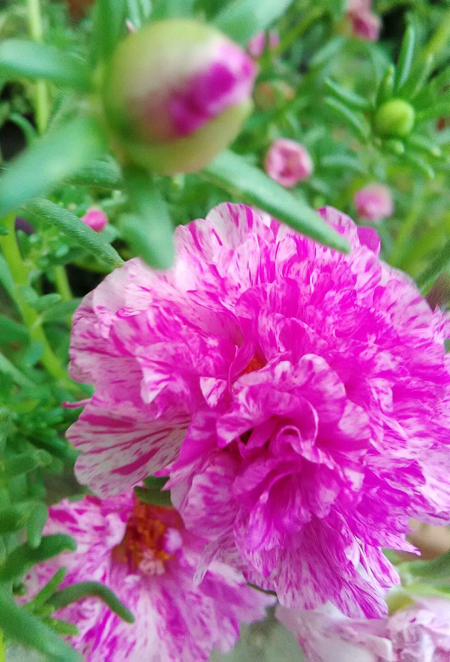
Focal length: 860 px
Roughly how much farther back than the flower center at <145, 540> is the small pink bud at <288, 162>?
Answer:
6.5 cm, approximately.
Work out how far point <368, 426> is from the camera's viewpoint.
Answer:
Close to 7.9 cm.
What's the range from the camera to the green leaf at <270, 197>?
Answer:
Depth: 7.0 cm.
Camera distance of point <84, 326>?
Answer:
The depth is 8.4 cm.
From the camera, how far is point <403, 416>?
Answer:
It's 8.3 cm away.
